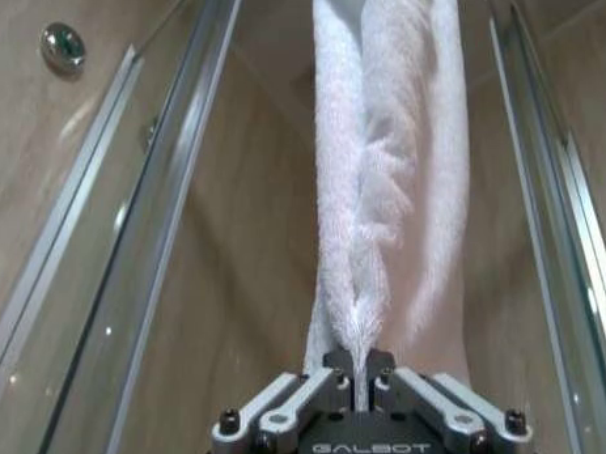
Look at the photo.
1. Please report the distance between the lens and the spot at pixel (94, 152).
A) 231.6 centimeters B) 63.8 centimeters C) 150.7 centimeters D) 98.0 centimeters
D) 98.0 centimeters
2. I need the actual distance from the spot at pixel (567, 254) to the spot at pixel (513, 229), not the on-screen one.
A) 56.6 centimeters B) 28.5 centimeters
A) 56.6 centimeters
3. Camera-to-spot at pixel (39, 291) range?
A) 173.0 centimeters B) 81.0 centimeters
B) 81.0 centimeters
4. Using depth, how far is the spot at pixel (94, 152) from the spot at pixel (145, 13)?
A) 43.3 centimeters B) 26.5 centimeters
A) 43.3 centimeters
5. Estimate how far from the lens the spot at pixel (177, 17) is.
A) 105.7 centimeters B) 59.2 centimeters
A) 105.7 centimeters
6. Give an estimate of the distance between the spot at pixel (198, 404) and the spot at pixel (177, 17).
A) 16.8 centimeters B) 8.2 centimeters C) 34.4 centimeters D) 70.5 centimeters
D) 70.5 centimeters
